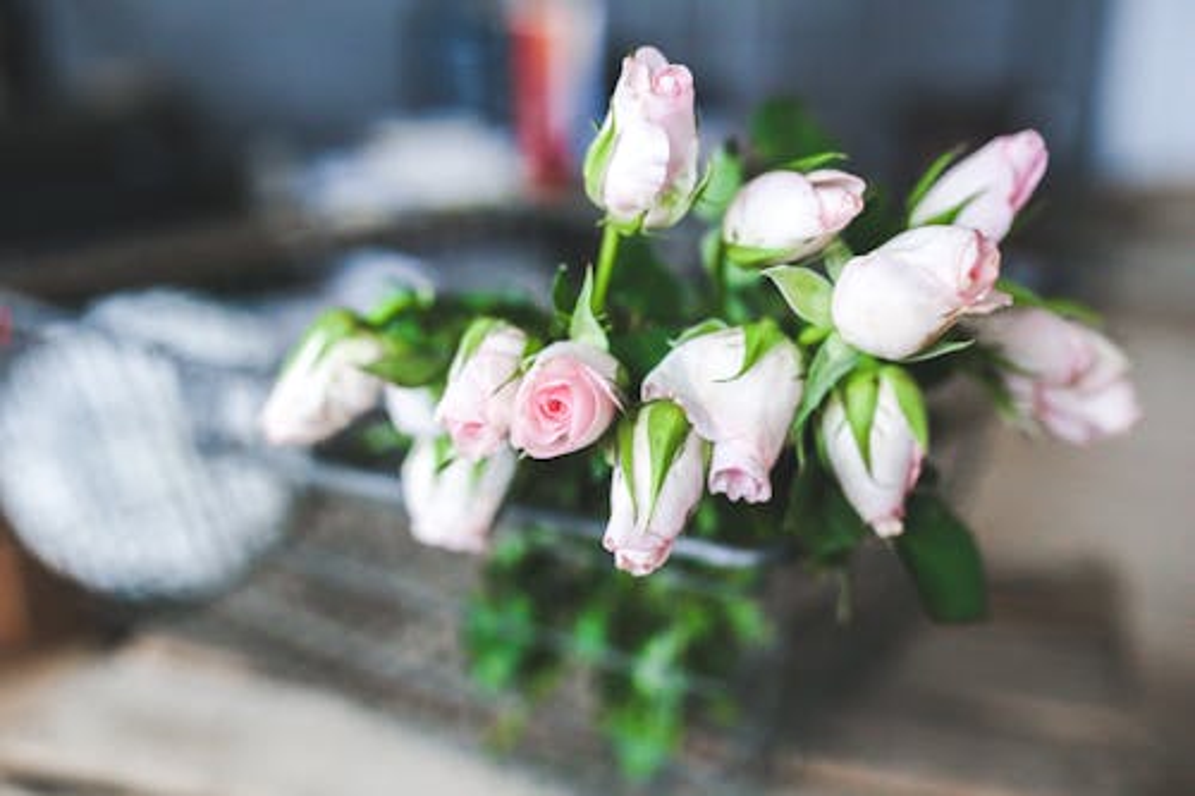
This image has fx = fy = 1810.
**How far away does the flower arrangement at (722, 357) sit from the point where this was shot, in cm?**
47.5 cm.

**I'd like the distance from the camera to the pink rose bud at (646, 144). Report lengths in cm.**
46.8 cm.

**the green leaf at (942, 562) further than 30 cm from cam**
Yes.

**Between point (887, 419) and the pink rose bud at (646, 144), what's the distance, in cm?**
9.5 cm.

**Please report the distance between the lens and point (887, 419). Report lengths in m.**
0.471 m.

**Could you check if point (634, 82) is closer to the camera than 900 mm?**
Yes.

